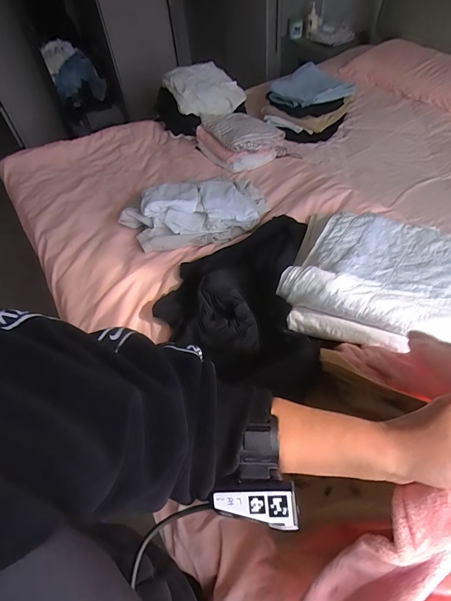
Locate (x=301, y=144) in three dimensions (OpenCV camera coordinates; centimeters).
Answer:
(27.4, -56.4, 127.6)

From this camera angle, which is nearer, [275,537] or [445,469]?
[445,469]

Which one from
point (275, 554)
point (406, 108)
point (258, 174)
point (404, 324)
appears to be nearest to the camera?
point (275, 554)

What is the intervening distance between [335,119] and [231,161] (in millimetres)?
432

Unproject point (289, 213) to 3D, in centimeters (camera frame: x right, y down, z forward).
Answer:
(18.8, -25.5, 104.3)

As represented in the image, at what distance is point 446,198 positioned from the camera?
108.7 cm

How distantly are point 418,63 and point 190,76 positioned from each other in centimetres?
91.1

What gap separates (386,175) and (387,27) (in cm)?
86.6

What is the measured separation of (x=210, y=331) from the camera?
791 millimetres

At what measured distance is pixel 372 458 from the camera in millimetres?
266

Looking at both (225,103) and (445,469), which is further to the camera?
(225,103)

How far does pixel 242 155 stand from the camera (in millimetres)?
1143

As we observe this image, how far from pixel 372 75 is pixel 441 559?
1.62 meters

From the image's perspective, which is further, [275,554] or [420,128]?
[420,128]

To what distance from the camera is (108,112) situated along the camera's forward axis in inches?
59.49

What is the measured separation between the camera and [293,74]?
1210 millimetres

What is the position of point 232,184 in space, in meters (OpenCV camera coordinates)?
(0.020, -0.347, 1.059)

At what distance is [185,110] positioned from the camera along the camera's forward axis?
116.8 centimetres

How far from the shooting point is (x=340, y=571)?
34.2 cm

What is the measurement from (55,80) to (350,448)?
150.3cm

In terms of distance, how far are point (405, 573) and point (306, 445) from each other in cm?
14.0

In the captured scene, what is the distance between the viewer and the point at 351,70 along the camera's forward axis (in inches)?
55.62

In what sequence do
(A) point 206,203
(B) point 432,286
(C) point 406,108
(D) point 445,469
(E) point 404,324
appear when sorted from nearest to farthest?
(D) point 445,469 < (E) point 404,324 < (B) point 432,286 < (A) point 206,203 < (C) point 406,108
